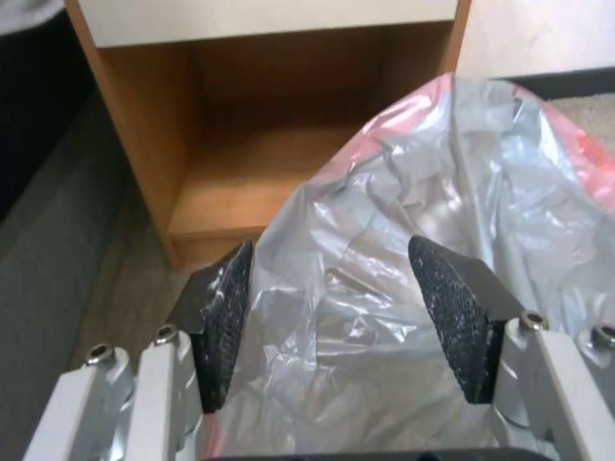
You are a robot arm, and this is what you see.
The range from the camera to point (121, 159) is 58.9 centimeters.
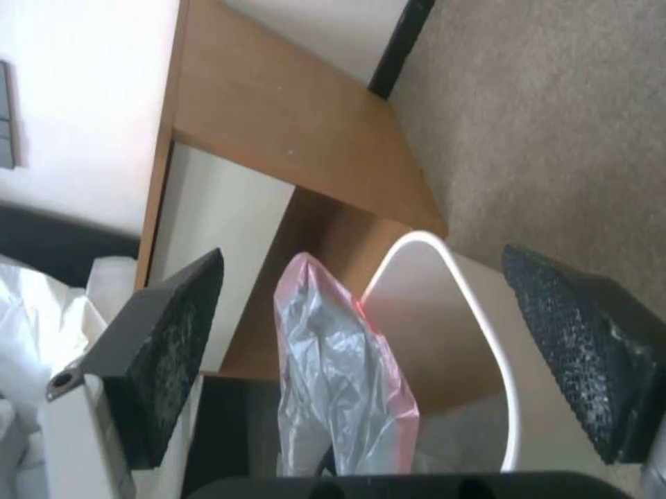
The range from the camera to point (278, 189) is 44.0 centimeters.
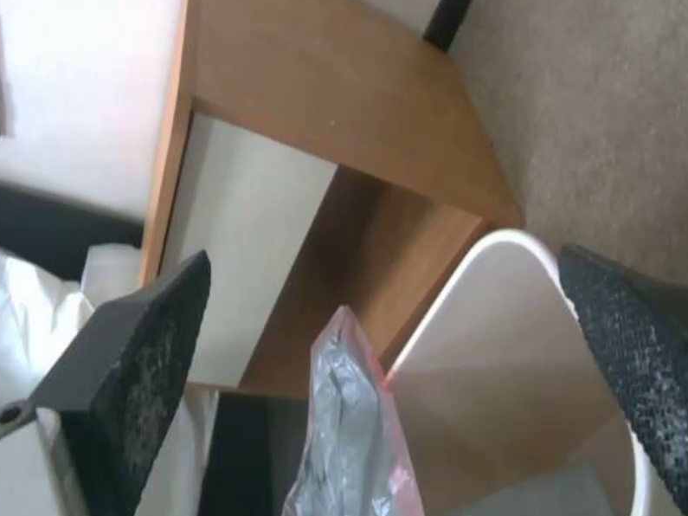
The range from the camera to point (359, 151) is 45.9 centimeters.
